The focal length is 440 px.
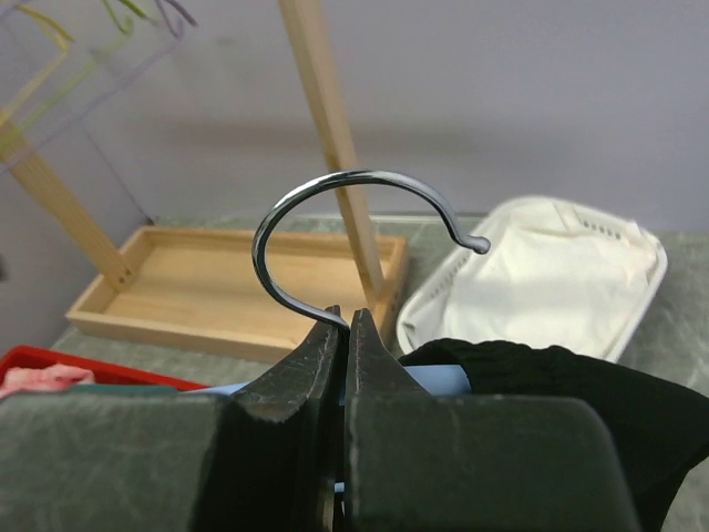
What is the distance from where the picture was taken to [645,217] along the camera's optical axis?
70.9 cm

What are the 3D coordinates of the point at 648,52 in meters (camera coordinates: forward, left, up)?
(0.542, -0.360, 0.266)

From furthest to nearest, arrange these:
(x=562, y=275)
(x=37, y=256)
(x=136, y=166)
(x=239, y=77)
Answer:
(x=136, y=166) → (x=37, y=256) → (x=239, y=77) → (x=562, y=275)

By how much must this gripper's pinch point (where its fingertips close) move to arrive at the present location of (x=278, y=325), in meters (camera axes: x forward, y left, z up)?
(0.562, 0.133, -0.082)

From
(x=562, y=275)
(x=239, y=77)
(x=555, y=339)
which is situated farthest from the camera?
(x=239, y=77)

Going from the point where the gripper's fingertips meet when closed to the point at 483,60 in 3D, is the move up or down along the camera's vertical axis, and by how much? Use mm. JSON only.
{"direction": "up", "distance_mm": 306}

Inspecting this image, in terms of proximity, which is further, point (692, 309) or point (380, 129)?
point (380, 129)

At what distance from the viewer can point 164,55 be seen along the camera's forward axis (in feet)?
2.337

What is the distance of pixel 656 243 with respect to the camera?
56.5 cm

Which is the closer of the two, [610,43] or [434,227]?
[610,43]

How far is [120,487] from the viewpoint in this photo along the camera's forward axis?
0.030m

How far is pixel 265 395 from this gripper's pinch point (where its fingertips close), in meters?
0.075

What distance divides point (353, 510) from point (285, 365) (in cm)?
6.7

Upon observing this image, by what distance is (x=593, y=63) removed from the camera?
22.50 inches

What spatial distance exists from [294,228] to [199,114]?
0.273 meters

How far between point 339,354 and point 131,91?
33.99 inches

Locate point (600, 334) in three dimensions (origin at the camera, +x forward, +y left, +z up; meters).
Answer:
(0.515, -0.284, -0.084)

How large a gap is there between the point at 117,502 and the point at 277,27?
0.721 meters

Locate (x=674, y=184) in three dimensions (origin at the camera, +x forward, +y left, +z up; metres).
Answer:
(0.653, -0.472, 0.120)

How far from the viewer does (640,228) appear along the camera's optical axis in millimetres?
586

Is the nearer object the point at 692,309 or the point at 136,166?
the point at 692,309

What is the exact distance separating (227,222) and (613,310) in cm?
75.3

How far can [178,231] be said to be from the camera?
0.875 m

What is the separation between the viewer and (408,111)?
2.303ft

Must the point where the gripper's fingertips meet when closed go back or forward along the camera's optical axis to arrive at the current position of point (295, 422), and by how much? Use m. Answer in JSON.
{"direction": "back", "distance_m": 0.103}

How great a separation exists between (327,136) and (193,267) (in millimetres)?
521

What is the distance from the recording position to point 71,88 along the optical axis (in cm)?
77.9
